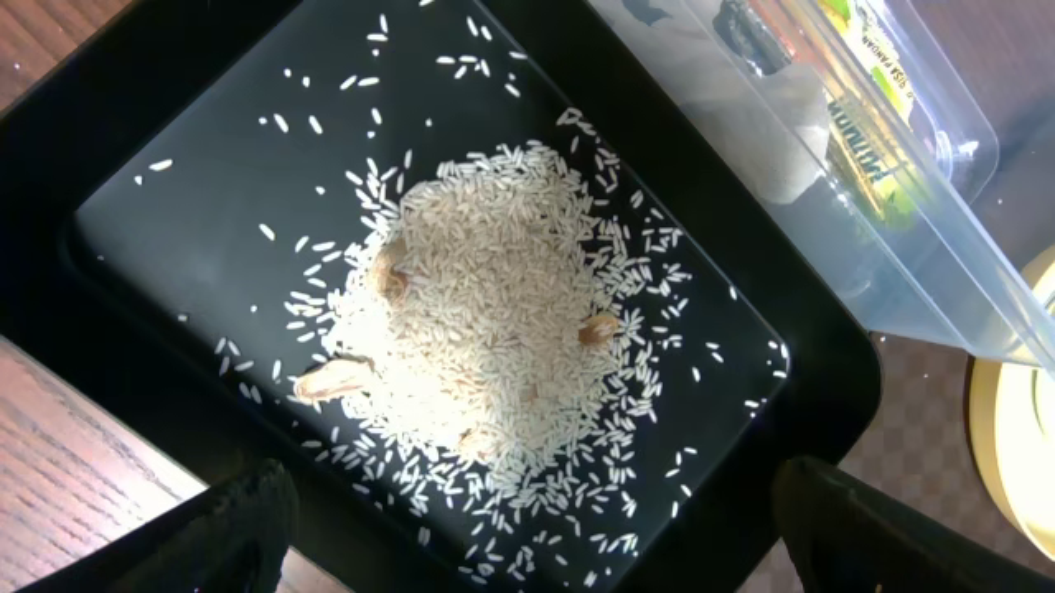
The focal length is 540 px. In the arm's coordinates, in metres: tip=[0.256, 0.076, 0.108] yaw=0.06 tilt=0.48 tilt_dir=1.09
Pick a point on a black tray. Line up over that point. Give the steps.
Black tray: pixel (198, 149)
Where the gripper would land: (452, 372)
Gap right in the image ≈ -0.085 m
Gap up in the image ≈ 0.079 m
Image right, in the arm's axes = (cos(yaw), sin(yaw)) = (cos(0.06), sin(0.06)) = (0.998, 0.060)
Image up, in the arm's axes = (-sin(yaw), cos(yaw)) = (-0.060, 0.998)
Move = gap right × image right + gap up × image up = -0.085 × (0.998, 0.060) + 0.079 × (-0.060, 0.998) = (-0.090, 0.074) m
Goal = tip + move = (0.256, 0.076) + (-0.090, 0.074) = (0.166, 0.150) m
Distance to move = √((-0.090)² + 0.074²) = 0.117 m
Already lined up (within 0.02 m)? 0.117 ≥ 0.02, so no
